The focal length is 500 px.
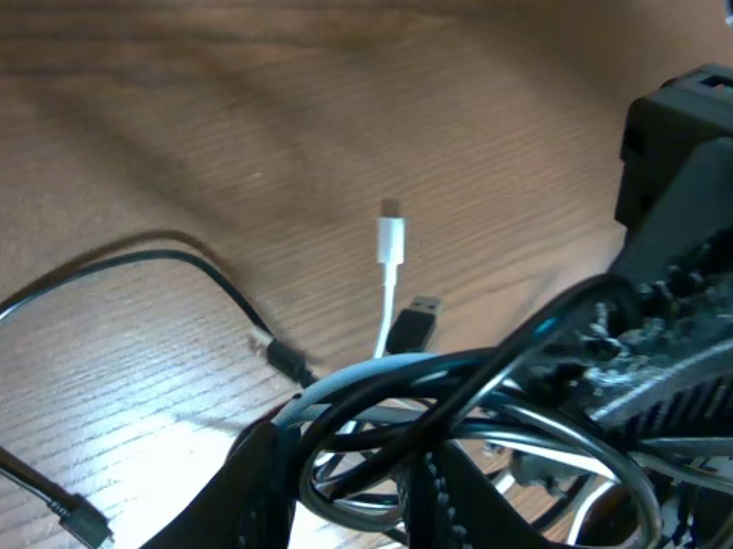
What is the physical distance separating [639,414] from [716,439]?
23 millimetres

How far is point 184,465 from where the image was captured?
9.64 inches

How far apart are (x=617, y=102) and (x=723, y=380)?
347mm

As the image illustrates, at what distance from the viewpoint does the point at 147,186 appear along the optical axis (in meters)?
0.232

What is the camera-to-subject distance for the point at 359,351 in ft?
0.951

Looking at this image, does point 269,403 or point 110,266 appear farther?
point 269,403

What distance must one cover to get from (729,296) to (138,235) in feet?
0.735

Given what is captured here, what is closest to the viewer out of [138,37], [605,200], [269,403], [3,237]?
[3,237]

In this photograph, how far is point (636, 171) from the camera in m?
0.134

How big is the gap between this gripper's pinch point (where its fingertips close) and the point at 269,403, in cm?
18.0

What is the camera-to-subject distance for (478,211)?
0.328 meters

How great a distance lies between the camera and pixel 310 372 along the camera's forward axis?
10.81 inches

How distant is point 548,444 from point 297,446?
0.048 metres

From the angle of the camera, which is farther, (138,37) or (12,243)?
(138,37)

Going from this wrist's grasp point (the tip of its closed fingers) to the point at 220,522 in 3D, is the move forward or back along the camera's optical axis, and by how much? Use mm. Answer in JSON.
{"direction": "back", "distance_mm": 36}

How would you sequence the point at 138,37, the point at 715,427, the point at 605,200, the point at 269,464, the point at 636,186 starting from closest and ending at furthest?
the point at 269,464 < the point at 715,427 < the point at 636,186 < the point at 138,37 < the point at 605,200

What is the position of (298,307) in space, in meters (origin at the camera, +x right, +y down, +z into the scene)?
(-0.037, 0.018, 0.271)

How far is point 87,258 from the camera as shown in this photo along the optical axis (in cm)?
22.1

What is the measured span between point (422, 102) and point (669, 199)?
0.714ft

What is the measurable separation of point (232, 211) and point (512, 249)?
192 millimetres

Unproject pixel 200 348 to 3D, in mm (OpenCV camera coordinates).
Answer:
(-83, 37, 246)

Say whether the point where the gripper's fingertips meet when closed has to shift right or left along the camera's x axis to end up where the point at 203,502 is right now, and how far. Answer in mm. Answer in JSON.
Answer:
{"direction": "left", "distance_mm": 17}

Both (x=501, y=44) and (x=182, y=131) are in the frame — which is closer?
(x=182, y=131)

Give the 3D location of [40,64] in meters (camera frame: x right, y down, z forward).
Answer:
(-0.142, -0.091, 0.209)

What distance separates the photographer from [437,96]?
0.309m

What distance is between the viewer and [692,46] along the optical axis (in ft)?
1.422

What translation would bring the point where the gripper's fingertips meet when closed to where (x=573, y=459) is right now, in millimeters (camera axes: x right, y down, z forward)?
(45, 3, 4)
